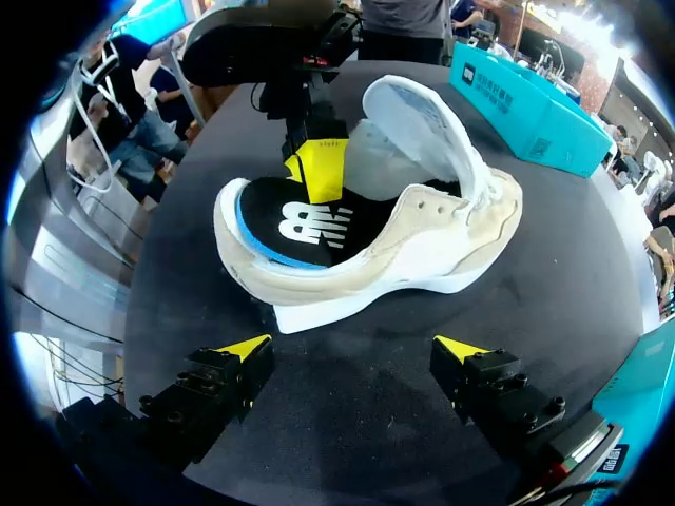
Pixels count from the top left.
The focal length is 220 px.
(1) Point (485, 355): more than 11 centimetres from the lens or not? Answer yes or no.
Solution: No
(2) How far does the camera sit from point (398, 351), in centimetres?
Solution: 17.4 centimetres
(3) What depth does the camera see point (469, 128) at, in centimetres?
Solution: 32.1 centimetres
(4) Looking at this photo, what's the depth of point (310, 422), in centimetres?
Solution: 14.9 centimetres
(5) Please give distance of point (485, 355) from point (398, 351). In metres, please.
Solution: 0.112 metres
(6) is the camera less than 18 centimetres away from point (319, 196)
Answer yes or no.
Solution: Yes
